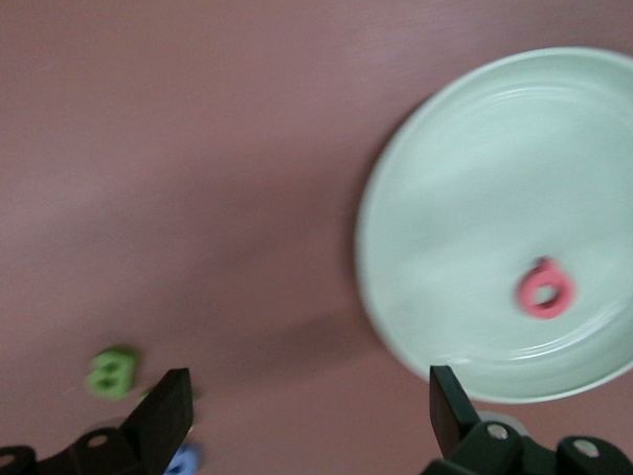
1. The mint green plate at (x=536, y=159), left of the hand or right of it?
right
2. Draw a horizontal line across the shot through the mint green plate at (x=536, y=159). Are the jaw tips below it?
yep
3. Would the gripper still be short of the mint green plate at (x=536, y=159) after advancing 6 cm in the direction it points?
yep
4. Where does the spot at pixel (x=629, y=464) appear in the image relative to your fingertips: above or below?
below
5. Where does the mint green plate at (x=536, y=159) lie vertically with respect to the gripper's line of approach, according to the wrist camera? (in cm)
up by 9.0 cm
